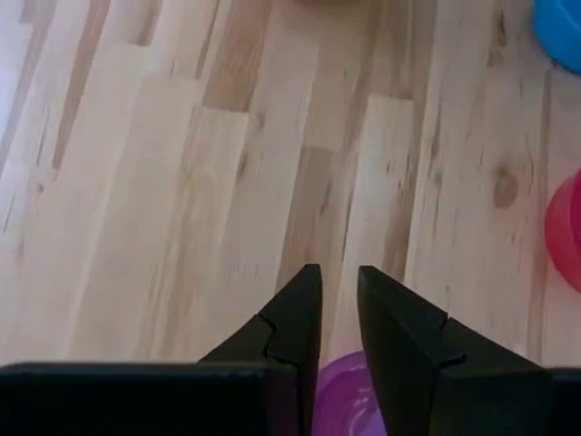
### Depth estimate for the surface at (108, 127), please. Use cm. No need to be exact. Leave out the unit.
31

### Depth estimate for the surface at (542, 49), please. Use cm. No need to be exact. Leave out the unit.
30

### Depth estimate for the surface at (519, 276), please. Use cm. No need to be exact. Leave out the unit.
27

